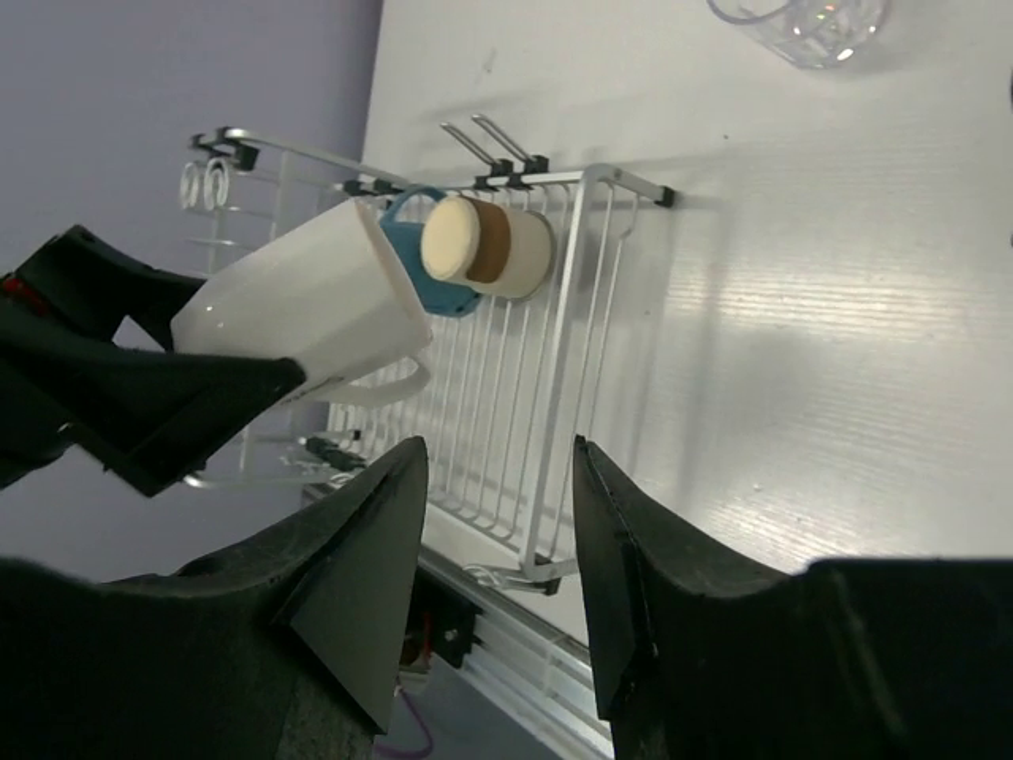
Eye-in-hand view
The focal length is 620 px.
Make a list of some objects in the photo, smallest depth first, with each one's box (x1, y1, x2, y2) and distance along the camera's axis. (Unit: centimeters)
blue mug: [380, 187, 481, 318], 54.3 cm
white metal dish rack: [180, 116, 676, 592], 60.9 cm

